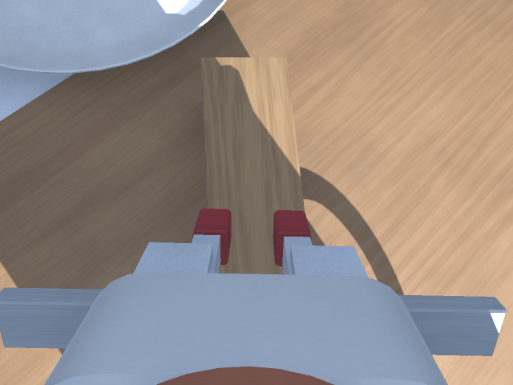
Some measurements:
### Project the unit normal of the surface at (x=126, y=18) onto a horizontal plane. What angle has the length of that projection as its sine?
0 deg

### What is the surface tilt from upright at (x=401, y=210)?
90 deg

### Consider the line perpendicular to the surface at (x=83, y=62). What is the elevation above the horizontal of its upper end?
66 deg

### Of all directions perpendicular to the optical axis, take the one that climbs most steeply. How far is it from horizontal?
19 deg

